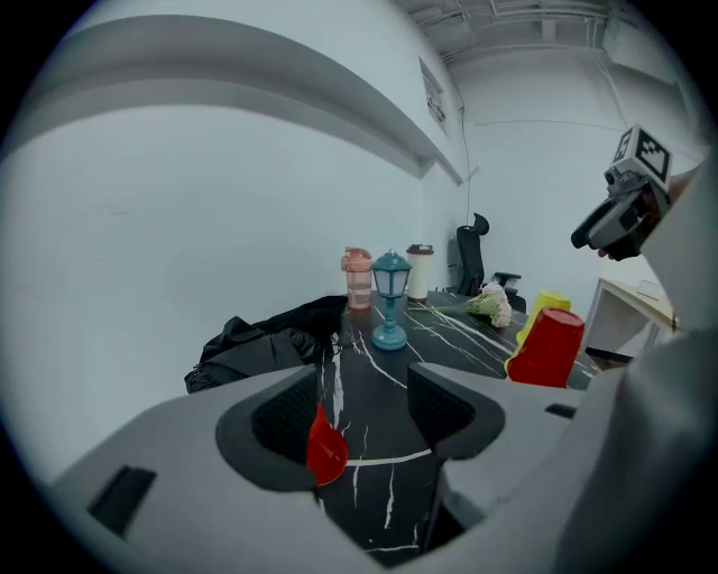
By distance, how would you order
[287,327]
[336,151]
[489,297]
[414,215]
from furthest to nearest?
[414,215] > [336,151] > [489,297] > [287,327]

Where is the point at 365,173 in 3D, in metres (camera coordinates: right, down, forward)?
(0.018, -0.472, 0.647)

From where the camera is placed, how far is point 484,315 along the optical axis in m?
0.42

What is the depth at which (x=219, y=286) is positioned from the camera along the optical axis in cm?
35.4

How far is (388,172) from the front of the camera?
75.8cm

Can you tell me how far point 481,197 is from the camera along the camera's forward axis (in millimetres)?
1278

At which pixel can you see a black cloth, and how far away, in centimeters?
(264,341), 21.9 centimeters

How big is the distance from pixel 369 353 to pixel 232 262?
0.40 meters

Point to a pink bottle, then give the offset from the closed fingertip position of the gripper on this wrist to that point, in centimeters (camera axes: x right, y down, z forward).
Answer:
(357, 278), offset (-1.8, -6.7, 36.7)

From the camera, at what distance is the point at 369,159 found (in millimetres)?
650

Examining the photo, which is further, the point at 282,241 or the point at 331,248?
the point at 331,248

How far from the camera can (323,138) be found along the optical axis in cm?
47.6

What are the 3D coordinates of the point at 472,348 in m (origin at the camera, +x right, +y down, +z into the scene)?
(0.231, 0.135, 0.300)

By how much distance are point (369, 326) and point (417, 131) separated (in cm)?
93.7

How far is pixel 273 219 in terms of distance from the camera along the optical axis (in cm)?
42.8

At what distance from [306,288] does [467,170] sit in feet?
5.78

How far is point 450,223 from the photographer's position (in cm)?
124.6

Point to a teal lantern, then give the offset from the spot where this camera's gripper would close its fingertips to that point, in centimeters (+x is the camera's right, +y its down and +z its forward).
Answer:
[390,299], offset (4.9, -2.2, 20.8)

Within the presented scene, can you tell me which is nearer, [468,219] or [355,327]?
[355,327]

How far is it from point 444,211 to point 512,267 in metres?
0.88
